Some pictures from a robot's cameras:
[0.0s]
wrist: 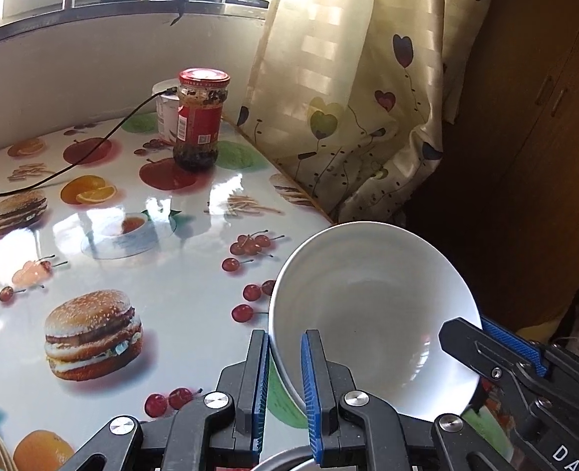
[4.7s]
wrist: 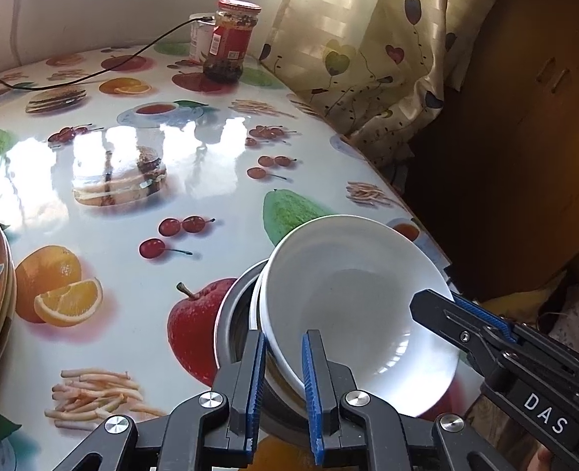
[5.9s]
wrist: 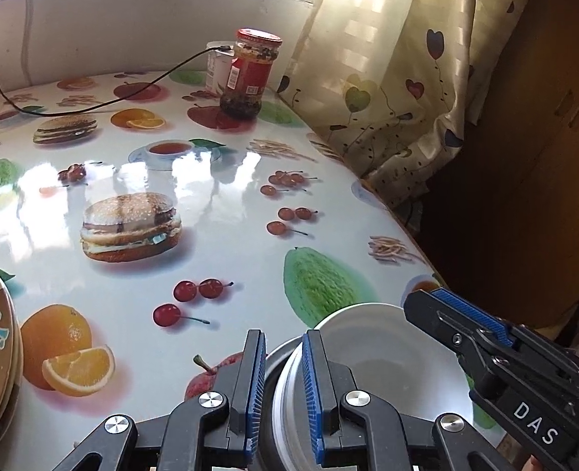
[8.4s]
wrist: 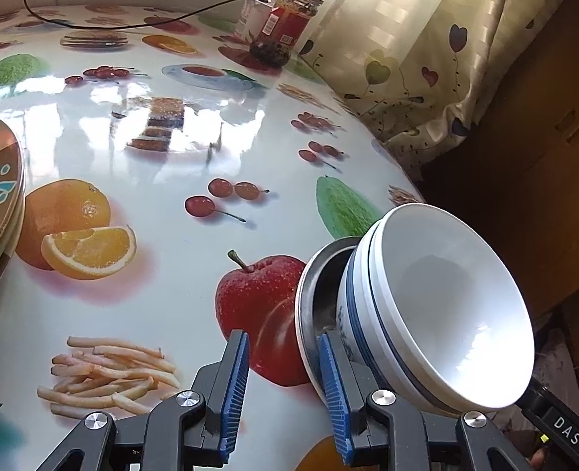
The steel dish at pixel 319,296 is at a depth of 151 mm.
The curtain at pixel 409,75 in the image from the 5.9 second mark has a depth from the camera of 594 mm.
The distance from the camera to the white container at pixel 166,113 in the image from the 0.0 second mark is 411 mm.
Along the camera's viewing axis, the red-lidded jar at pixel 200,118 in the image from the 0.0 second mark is 362 mm out.
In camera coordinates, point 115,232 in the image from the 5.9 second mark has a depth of 240 mm.
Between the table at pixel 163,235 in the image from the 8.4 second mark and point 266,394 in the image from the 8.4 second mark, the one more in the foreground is point 266,394 in the image from the 8.4 second mark.
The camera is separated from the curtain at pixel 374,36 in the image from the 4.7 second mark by 566 mm.
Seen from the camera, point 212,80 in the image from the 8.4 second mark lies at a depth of 315 mm.
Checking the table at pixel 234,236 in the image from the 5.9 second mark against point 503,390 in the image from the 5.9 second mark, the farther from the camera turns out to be the table at pixel 234,236 in the image from the 5.9 second mark.
